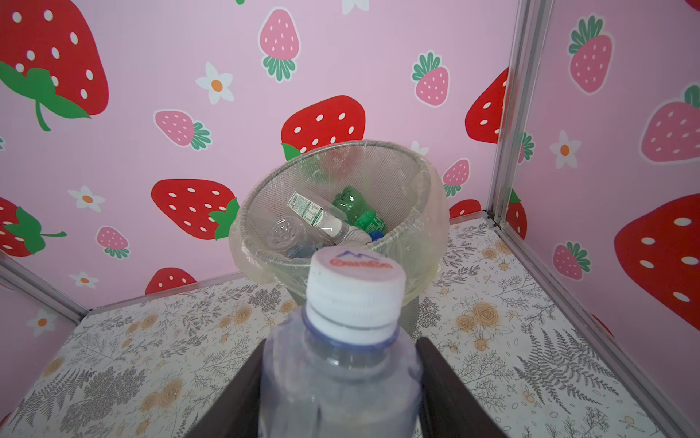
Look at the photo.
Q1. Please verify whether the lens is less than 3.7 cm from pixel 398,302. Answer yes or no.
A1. no

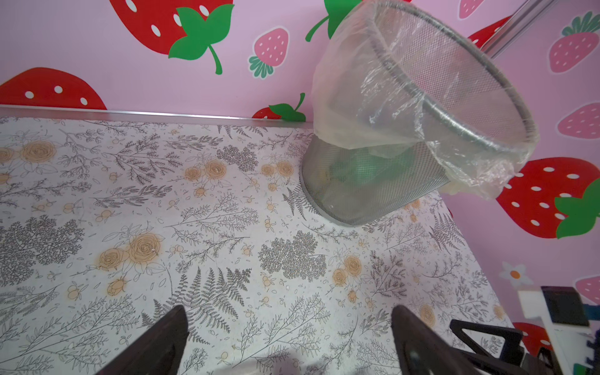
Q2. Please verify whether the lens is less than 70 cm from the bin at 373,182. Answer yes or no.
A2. yes

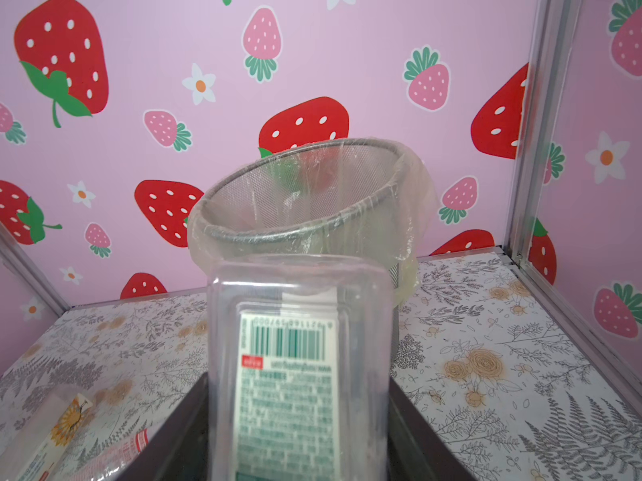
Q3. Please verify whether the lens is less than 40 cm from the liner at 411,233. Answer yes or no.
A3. yes

